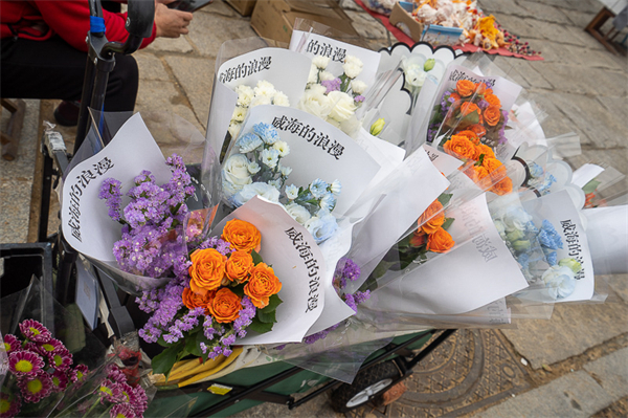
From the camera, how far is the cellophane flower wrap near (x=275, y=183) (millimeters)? Approximately 1027 millimeters.
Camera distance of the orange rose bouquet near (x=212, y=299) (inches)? Approximately 35.4 inches.
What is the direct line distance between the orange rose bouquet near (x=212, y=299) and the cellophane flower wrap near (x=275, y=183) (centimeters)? Approximately 24.3 centimeters.
